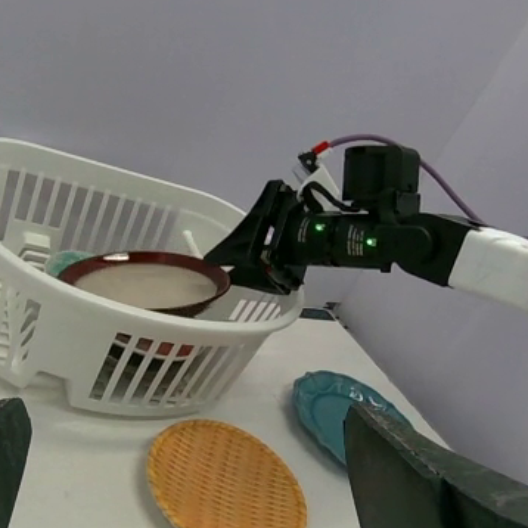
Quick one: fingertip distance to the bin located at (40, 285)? Around 15.0 inches.
